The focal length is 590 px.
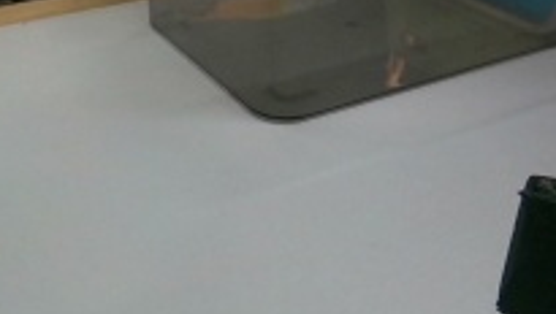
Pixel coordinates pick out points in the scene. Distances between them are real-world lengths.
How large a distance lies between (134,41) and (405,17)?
0.167m

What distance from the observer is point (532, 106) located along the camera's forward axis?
0.327m

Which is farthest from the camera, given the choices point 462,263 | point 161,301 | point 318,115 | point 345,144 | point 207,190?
point 318,115

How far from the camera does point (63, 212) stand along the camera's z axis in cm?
23.3

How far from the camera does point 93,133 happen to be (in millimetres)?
282

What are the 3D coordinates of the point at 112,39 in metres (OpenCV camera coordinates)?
(-0.108, -0.077, 0.374)

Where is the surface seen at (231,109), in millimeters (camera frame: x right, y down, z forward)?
(-25, -25, 309)

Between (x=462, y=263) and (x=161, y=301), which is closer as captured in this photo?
(x=161, y=301)

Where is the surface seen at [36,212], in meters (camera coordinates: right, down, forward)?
(-0.100, 0.023, 0.232)

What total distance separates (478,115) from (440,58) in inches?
1.52

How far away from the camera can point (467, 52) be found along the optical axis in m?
0.344

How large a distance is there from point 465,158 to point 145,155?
14.4 centimetres

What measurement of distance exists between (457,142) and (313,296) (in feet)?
0.408

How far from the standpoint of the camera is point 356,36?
0.963 ft

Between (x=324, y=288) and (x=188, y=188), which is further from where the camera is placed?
(x=188, y=188)

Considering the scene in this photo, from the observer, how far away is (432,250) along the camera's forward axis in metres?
0.233

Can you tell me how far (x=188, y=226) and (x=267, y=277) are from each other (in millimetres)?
40

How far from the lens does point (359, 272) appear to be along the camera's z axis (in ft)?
0.723

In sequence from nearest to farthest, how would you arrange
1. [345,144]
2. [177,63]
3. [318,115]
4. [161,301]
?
[161,301] → [345,144] → [318,115] → [177,63]

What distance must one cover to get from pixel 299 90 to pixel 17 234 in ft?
0.487

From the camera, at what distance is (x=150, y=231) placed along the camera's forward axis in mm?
229

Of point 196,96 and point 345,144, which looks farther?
point 196,96

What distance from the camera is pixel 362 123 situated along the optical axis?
30.5 cm
